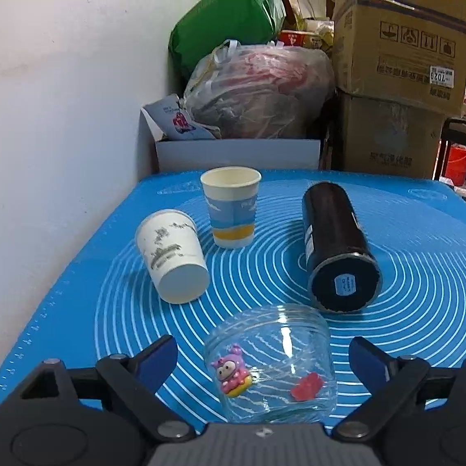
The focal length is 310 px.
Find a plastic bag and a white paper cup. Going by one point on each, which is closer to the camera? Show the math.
Plastic bag: pixel (264, 91), depth ≈ 58.2 cm
White paper cup: pixel (166, 237), depth ≈ 27.5 cm
Depths: 27.5 < 58.2
Closer: white paper cup
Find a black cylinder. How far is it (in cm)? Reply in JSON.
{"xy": [344, 274], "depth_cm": 25.1}
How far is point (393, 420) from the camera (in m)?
0.064
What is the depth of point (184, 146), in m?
0.593
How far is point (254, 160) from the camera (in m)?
0.599
